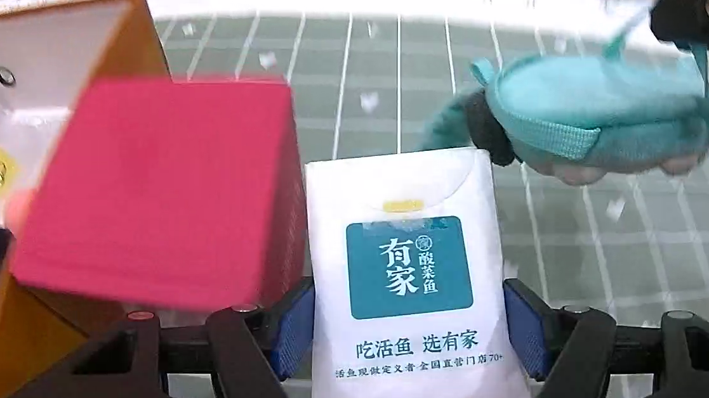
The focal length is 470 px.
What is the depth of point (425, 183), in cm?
14.1
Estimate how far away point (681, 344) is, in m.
0.073
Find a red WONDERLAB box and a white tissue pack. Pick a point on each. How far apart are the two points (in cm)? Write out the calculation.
Red WONDERLAB box: pixel (171, 194), depth ≈ 17.2 cm
White tissue pack: pixel (410, 326), depth ≈ 12.4 cm
Gap across the image ≈ 10.2 cm
Depth gap = 17.2 - 12.4 = 4.8 cm
Total distance = √(gap across the image² + depth gap²) = √(10.2² + 4.8²) = 11.3 cm
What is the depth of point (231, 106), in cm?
20.2
